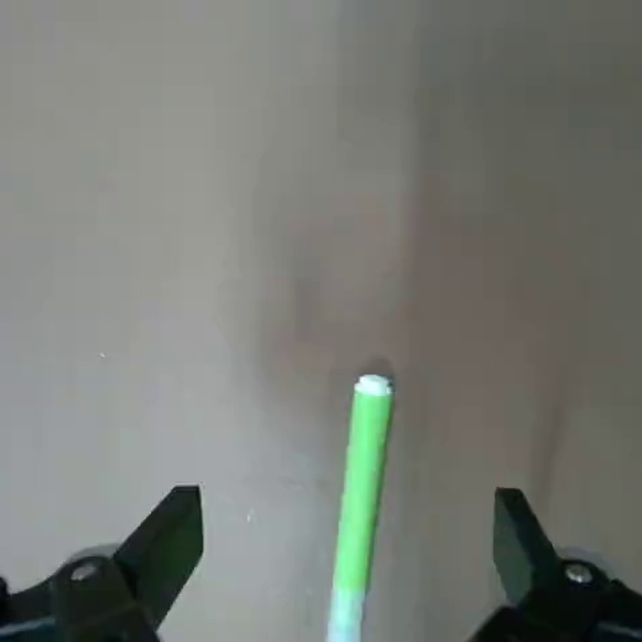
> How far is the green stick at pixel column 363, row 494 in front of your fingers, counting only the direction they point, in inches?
1.7 in
